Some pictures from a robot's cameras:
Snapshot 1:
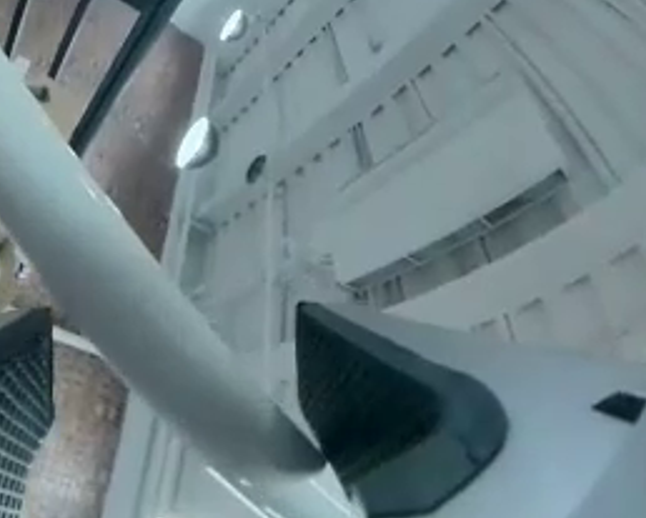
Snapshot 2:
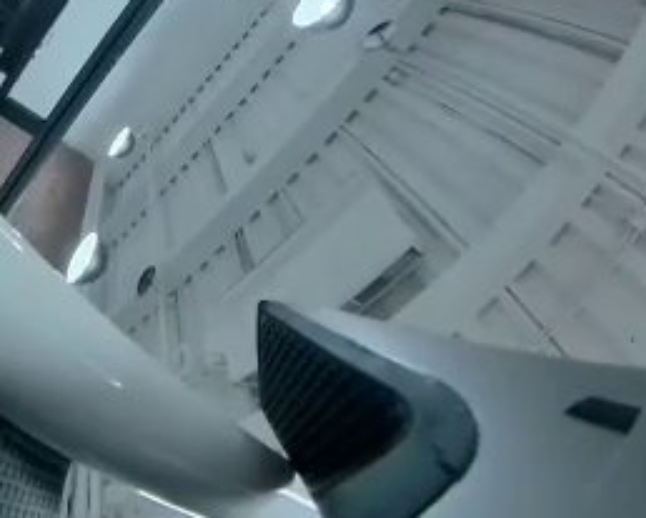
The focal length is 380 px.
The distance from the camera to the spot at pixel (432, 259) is 8.0 ft.
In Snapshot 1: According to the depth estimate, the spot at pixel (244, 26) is 15.2 ft from the camera.
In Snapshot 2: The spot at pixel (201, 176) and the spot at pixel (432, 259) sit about 10.5 ft from each other.
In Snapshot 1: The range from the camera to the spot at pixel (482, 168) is 6.7 ft.
